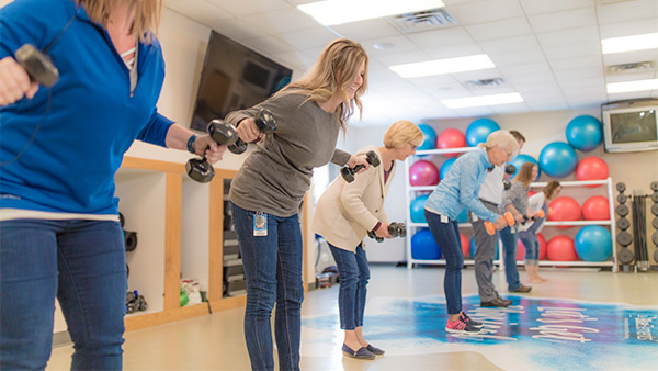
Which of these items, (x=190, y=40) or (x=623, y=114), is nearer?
(x=190, y=40)

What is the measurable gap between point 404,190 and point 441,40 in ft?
17.1

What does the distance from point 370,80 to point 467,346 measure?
5.01 metres

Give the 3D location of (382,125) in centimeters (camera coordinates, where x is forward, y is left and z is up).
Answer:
(1105, -111, 125)

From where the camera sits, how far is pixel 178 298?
4.66 metres

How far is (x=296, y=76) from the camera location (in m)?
7.10

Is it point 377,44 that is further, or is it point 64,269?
point 377,44

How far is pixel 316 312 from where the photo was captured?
4.82 m

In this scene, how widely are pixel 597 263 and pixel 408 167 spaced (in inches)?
142

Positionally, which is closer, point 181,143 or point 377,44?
point 181,143

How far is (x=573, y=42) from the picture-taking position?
6102 millimetres

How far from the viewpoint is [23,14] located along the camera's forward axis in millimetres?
1042

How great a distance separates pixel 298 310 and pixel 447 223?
6.28 ft

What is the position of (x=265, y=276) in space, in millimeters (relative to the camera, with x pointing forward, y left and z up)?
(1949, 233, -334)

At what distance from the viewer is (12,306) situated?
3.27ft

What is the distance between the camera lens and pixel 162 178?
15.3 feet

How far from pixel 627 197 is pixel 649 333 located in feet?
19.7

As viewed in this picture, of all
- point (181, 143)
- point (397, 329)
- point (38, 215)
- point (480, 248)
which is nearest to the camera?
point (38, 215)

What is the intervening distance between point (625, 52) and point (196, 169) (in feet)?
21.9

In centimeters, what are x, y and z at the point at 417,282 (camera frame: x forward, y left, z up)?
(715, -120, -132)

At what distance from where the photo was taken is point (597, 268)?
28.9 ft

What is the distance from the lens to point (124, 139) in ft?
4.03

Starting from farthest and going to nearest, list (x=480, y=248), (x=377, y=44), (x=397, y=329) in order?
(x=377, y=44), (x=480, y=248), (x=397, y=329)
